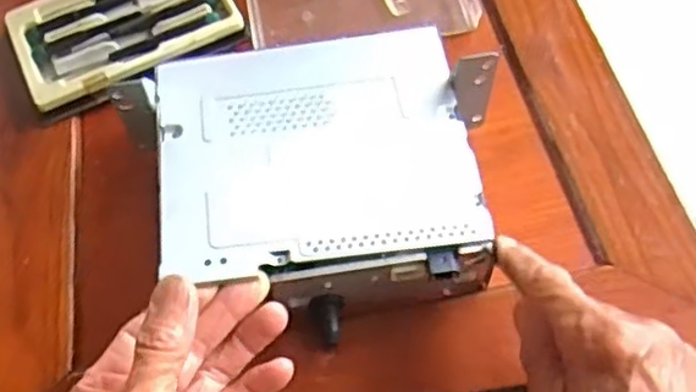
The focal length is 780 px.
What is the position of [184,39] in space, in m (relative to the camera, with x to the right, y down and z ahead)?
(-0.109, -0.105, 0.518)

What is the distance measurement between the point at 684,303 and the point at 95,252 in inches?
13.46

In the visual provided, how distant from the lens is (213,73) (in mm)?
472

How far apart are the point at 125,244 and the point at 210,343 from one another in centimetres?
11.2

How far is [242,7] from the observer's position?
544 mm

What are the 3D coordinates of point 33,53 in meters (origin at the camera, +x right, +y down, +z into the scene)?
(-0.214, -0.097, 0.522)

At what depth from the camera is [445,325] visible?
0.447 meters

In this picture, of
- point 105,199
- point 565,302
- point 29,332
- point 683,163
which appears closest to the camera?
point 565,302

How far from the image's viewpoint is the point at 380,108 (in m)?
0.459

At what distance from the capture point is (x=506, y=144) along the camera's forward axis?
0.501 meters

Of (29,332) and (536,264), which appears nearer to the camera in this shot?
(536,264)

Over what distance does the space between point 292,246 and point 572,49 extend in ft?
0.811

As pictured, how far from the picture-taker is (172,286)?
0.360 meters

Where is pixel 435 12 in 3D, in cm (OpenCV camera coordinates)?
(6.2, -13.0, 55.4)

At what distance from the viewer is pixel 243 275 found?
0.400 m

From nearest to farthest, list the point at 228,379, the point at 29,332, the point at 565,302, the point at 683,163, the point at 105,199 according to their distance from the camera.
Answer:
the point at 565,302
the point at 228,379
the point at 29,332
the point at 105,199
the point at 683,163

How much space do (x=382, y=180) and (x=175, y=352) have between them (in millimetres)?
151

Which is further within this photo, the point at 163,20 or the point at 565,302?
the point at 163,20

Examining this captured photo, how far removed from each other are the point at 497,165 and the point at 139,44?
25.3 cm

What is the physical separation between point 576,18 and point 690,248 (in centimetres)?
17.6

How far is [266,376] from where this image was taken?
1.281 feet

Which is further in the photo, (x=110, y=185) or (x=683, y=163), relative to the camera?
(x=683, y=163)

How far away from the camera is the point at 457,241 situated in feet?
1.362
